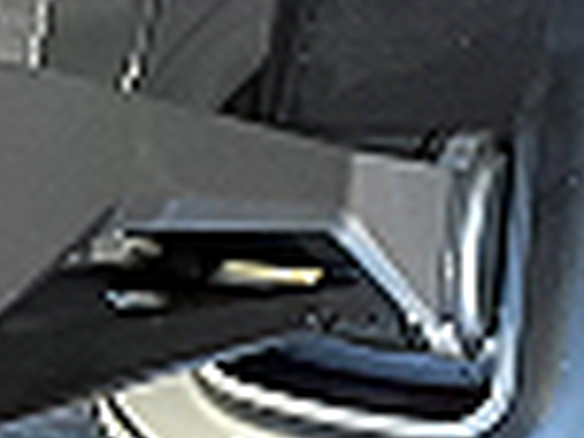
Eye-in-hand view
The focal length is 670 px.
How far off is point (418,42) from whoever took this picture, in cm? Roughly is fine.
47 cm

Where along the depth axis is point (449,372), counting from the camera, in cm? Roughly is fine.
43 cm

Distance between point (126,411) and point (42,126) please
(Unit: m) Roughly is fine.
0.42 m

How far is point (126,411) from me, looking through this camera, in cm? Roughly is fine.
52 cm

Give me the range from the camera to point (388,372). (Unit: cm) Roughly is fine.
45 cm

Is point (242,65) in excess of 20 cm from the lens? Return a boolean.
true

